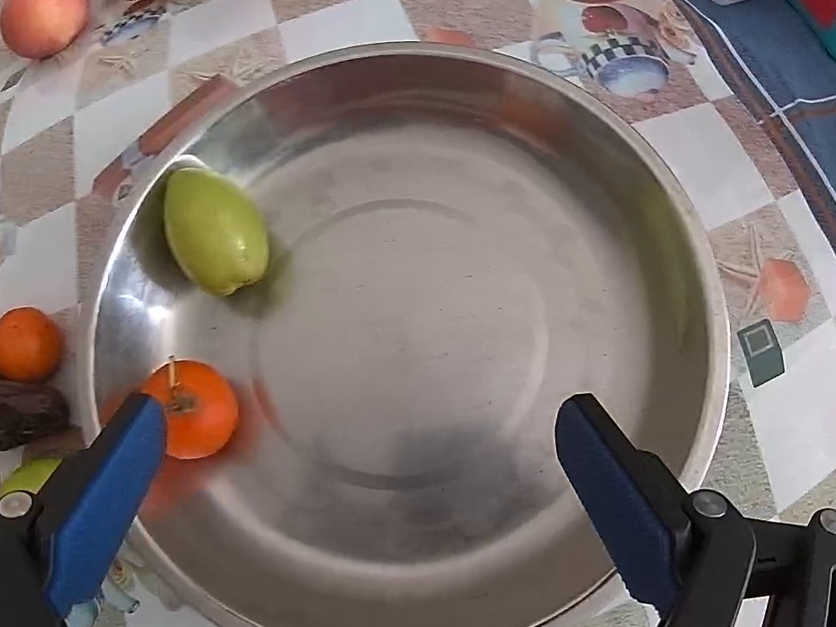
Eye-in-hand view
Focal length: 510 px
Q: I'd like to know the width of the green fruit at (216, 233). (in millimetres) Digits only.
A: 37
